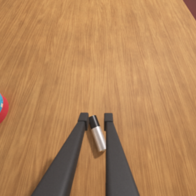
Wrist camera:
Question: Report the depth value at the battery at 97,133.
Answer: 167 mm

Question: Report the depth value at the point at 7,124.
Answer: 172 mm

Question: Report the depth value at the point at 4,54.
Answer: 228 mm

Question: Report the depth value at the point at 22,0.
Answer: 316 mm

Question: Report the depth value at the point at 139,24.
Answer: 335 mm

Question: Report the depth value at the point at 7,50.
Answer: 234 mm

